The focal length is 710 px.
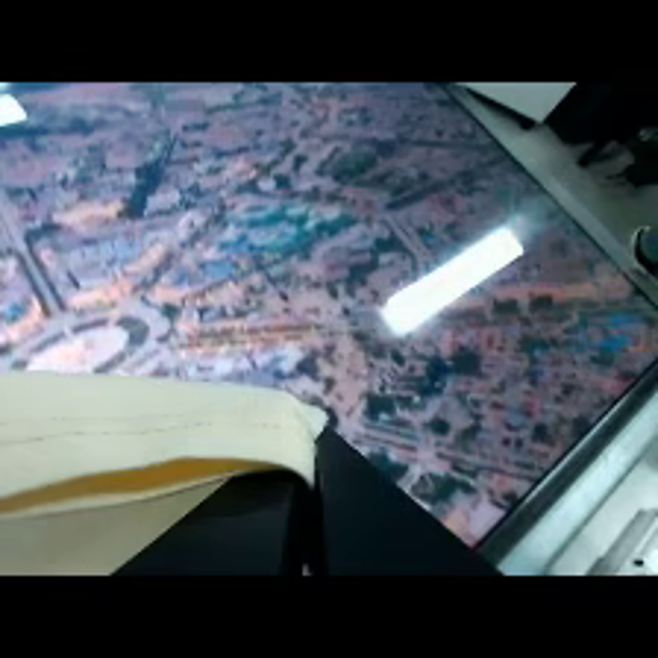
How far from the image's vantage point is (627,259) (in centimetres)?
108.1

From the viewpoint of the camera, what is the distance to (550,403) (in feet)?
2.861

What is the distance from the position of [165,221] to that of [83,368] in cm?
20.8

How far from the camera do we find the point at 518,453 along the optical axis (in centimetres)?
81.4

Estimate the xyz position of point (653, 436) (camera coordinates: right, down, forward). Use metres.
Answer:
(0.448, 0.124, 0.912)

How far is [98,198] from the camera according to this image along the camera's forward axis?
76.3cm

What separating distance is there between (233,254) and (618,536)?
54.5 centimetres

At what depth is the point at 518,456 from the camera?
2.664 ft

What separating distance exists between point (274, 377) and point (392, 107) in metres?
0.524

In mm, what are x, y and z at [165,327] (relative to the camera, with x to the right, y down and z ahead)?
(-142, -13, 714)

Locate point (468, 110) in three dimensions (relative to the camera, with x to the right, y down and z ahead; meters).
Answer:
(0.254, -0.363, 1.110)

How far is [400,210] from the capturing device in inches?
36.95

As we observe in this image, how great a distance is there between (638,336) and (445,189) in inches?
13.63

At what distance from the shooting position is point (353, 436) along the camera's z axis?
0.737 metres

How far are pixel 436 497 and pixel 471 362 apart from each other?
0.187 meters

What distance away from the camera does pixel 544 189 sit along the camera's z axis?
1089 mm

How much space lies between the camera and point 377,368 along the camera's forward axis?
791mm

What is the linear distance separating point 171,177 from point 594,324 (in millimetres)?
601
